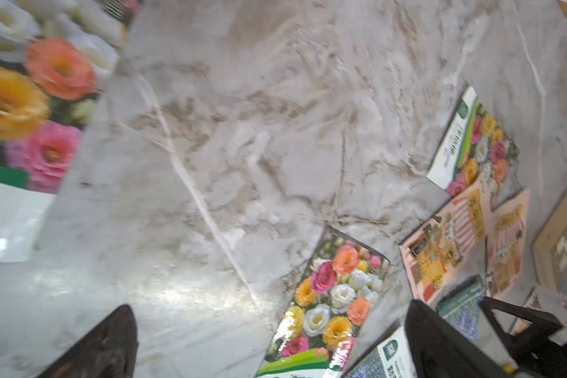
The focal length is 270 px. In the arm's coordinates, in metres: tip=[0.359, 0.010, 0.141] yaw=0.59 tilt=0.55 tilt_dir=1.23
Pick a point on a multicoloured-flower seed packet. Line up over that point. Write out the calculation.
Multicoloured-flower seed packet: at (13, 12)
Spot straight below the gripper: (199, 209)
Offset right in the image: about -0.094 m
Offset up in the image: about 0.118 m
Image right, in the arm's axes = (cos(yaw), sin(yaw)) = (cos(0.59), sin(0.59)) = (0.831, 0.556)
Image up, in the arm's axes = (-sin(yaw), cos(yaw)) = (-0.556, 0.831)
Move = offset right * image right + offset up * image up = -0.094 * (0.831, 0.556) + 0.118 * (-0.556, 0.831) = (-0.144, 0.046) m
Target = tip + move = (0.359, 0.010) + (-0.144, 0.046) = (0.215, 0.056) m
Distance to move = sqrt((-0.144)^2 + 0.046^2) = 0.151 m
Already lined up (within 0.02 m)? 0.151 >= 0.02, so no
